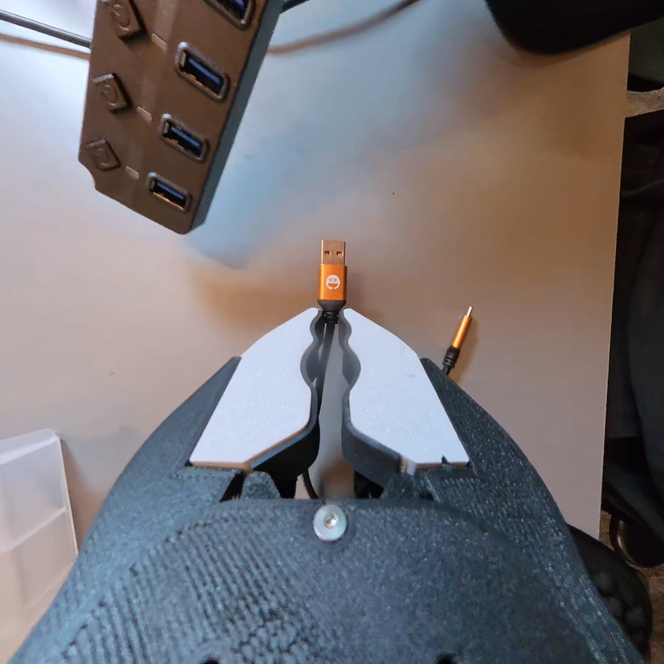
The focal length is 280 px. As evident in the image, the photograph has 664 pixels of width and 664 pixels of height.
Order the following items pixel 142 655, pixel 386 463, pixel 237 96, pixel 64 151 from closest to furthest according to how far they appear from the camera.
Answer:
1. pixel 142 655
2. pixel 386 463
3. pixel 237 96
4. pixel 64 151

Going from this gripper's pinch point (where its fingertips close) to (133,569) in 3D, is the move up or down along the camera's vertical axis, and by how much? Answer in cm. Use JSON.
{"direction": "down", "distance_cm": 4.7}

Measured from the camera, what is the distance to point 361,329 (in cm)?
11.0

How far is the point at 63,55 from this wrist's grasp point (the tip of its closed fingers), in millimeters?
213

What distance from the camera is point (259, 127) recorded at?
0.170 metres

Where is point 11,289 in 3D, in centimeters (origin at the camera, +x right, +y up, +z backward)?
(-17.5, 2.3, -15.2)

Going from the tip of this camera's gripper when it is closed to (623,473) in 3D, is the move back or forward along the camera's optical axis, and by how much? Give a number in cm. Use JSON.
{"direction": "forward", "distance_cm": 6.6}

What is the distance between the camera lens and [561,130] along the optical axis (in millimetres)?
191

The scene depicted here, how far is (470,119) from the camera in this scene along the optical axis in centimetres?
18.5

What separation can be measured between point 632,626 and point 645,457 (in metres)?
0.098

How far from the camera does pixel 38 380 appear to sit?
0.499ft

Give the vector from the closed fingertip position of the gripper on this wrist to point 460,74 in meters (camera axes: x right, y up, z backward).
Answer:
(0.085, 0.162, -0.041)

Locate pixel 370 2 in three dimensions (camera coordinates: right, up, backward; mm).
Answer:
(25, 212, -179)

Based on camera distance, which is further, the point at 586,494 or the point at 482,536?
the point at 586,494

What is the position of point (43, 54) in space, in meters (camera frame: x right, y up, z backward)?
(-0.163, 0.156, -0.157)

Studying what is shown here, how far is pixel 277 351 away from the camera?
0.322 ft

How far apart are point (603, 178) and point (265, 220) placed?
0.234m

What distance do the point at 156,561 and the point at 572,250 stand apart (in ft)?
0.844

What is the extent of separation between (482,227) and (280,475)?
7.52 inches

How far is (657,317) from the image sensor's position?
6.79 inches

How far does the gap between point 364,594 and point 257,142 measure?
20.7 cm

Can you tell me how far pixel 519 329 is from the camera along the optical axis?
0.184 metres

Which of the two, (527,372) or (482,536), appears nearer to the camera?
(482,536)

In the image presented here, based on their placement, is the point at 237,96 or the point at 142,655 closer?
the point at 142,655

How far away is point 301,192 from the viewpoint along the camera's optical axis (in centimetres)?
17.1

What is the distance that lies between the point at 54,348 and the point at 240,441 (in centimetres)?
15.7

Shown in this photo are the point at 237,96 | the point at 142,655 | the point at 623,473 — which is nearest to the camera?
the point at 142,655
